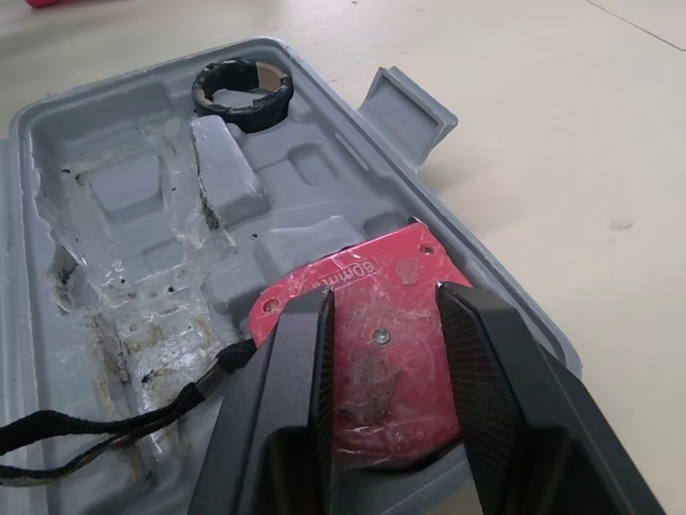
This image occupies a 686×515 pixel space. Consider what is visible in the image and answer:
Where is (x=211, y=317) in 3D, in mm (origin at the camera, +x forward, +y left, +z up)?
(125, 41, -17)

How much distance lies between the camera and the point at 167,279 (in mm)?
137

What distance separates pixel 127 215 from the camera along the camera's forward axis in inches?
6.00

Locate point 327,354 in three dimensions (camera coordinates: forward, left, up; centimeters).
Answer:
(7.9, 0.4, -1.8)

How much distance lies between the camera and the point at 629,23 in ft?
0.798

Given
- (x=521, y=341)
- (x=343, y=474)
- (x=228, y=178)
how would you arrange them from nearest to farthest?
(x=521, y=341), (x=343, y=474), (x=228, y=178)

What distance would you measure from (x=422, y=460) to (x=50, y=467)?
3.22 inches

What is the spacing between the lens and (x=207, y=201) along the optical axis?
0.465 feet

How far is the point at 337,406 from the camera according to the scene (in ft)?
0.298

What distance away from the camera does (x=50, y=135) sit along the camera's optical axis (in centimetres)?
17.7

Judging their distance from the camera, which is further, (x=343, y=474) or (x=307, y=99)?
(x=307, y=99)

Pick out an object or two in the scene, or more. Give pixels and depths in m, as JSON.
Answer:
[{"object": "half-hidden tape measure", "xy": [379, 317], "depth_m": 0.104}]

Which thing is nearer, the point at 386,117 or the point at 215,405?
the point at 215,405

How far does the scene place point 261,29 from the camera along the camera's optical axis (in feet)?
0.841

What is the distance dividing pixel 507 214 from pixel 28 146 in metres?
0.192

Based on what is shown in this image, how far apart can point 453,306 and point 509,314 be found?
14 millimetres

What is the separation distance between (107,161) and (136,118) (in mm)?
27

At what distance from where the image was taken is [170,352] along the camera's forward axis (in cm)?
11.6
